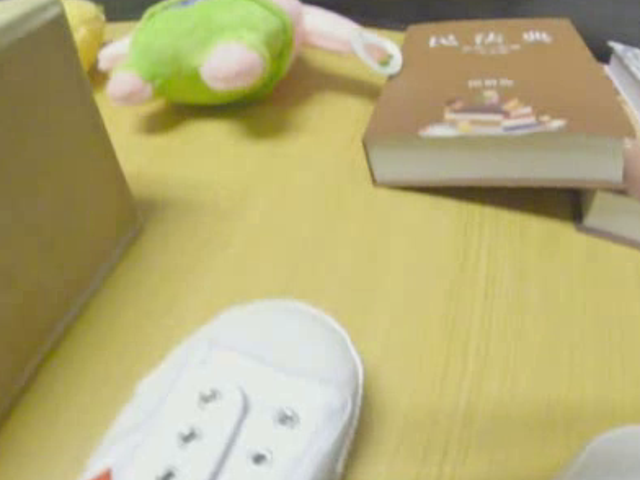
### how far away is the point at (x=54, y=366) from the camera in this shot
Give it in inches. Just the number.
10.2

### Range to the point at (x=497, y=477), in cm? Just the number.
21.1

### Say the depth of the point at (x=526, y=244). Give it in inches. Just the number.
12.4

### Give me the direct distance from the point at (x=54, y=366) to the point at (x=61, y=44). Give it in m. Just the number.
0.197

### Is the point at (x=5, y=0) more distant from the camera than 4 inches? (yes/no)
yes

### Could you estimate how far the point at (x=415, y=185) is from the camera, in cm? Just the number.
34.7

